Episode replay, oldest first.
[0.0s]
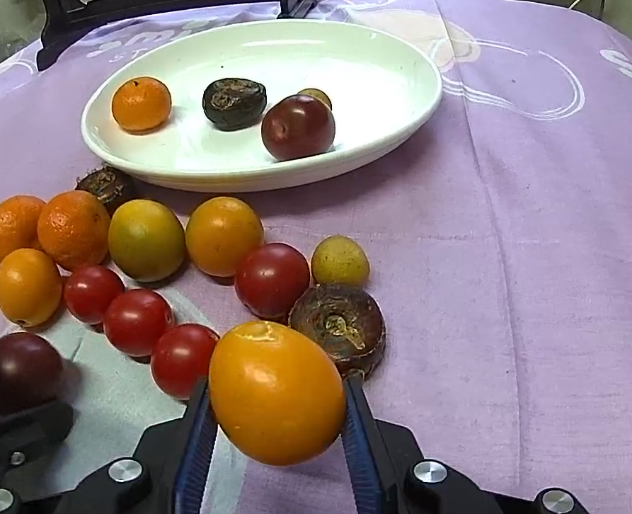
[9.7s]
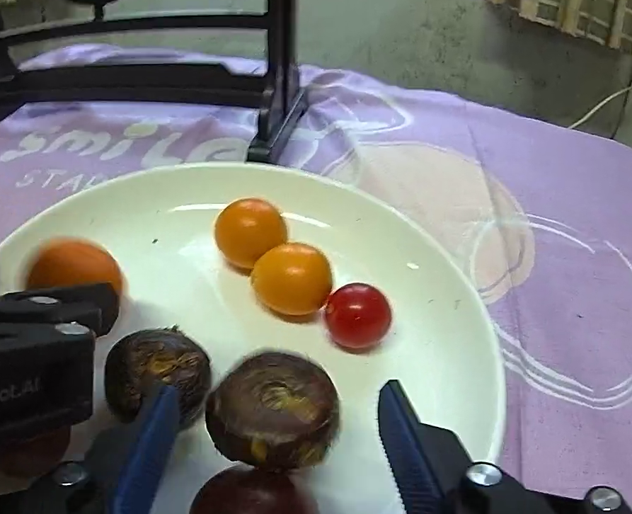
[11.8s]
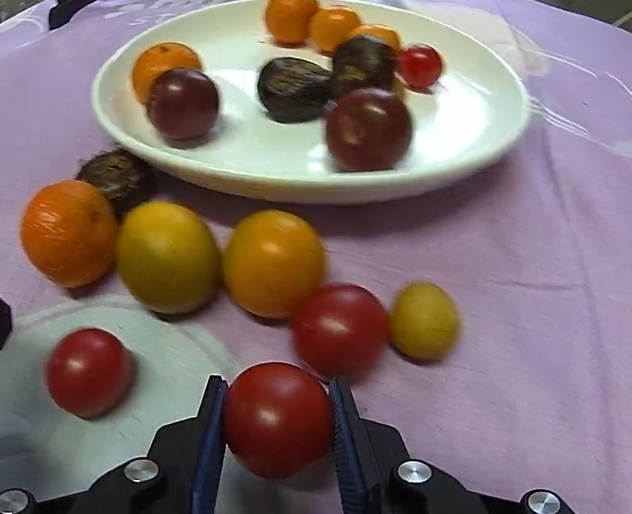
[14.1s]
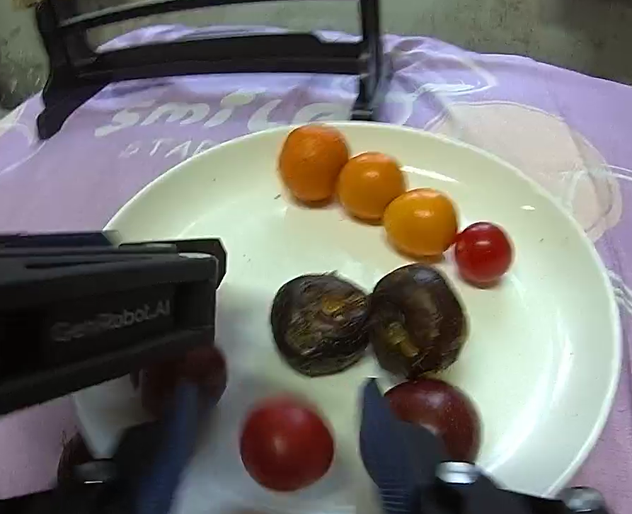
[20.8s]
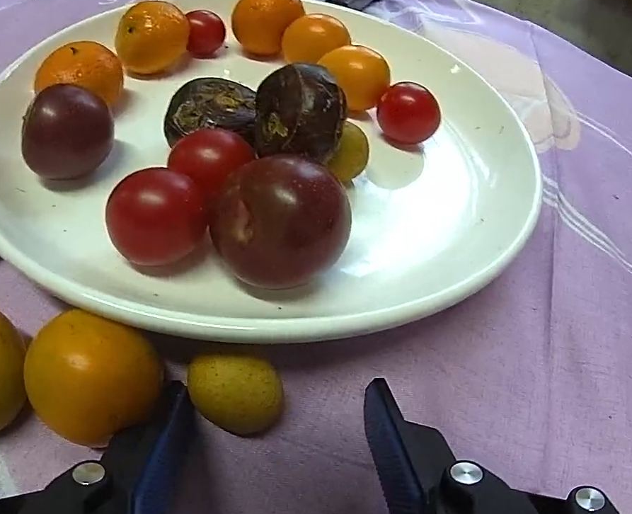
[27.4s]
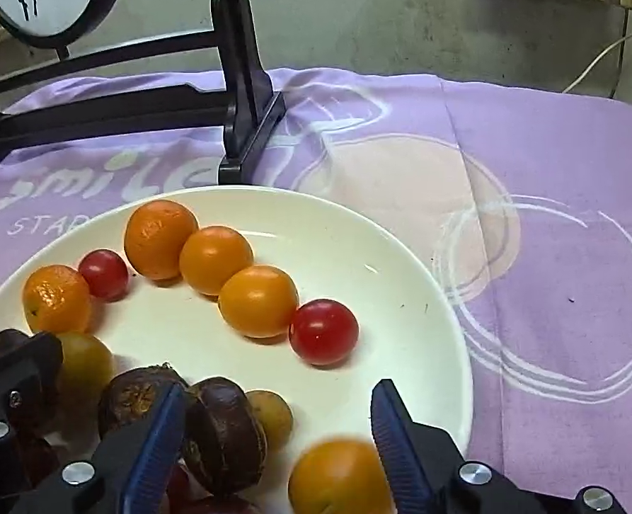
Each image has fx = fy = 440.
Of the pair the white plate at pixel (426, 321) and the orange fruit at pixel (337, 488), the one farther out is the white plate.
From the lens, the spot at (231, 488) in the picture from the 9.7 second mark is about 111 mm away.
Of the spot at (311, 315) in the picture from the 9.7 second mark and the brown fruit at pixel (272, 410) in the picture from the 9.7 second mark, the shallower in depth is the brown fruit at pixel (272, 410) in the picture from the 9.7 second mark.
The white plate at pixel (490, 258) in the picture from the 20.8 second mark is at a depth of 128 mm.
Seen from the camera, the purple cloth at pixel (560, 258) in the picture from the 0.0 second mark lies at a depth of 202 mm.
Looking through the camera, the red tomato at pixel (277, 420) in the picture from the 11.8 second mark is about 99 mm away.
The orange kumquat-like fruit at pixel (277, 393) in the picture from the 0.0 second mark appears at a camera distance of 96 mm.
